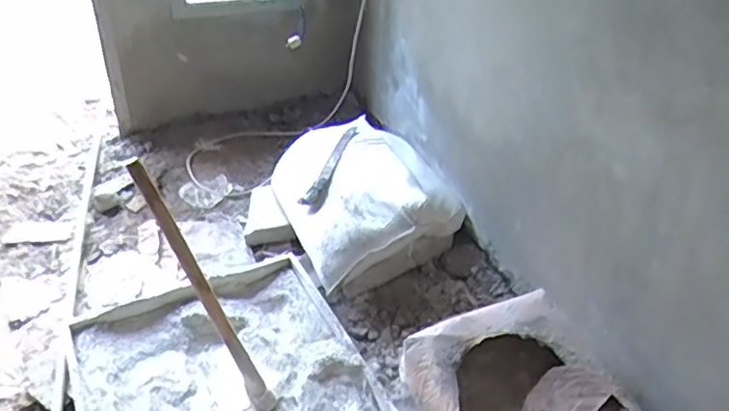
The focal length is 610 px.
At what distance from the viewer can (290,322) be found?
1.564m

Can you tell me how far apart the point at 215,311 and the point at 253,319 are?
349 mm

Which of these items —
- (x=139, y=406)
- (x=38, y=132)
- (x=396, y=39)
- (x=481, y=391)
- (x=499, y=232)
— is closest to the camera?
(x=481, y=391)

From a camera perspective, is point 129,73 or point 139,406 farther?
point 129,73

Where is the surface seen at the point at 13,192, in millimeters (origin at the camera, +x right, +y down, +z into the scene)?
(-1164, -43, 2037)

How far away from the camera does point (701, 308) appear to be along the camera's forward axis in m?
1.115

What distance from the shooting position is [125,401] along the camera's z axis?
1.368m

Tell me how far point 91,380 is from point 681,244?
4.187ft

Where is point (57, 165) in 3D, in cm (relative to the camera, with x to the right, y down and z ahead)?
(-108.2, -14.1, 216.1)

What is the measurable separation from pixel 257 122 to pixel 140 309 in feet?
3.337

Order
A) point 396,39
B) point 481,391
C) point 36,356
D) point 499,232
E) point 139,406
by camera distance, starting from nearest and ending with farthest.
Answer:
point 481,391, point 139,406, point 36,356, point 499,232, point 396,39

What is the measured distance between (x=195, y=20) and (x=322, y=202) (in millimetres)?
851

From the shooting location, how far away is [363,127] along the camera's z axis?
1997 millimetres

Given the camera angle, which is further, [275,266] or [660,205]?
[275,266]

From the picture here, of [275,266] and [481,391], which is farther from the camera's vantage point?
[275,266]

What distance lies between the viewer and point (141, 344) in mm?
1524

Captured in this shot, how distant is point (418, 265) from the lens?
1.772m

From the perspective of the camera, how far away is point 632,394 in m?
1.211

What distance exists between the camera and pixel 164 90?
2203mm

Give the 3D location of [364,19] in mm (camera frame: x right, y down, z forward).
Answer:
(-2, -661, 2186)

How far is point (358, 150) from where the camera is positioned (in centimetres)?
189.8

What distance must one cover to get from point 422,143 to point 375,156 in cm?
27.6

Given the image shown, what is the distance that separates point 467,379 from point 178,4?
152.5 cm
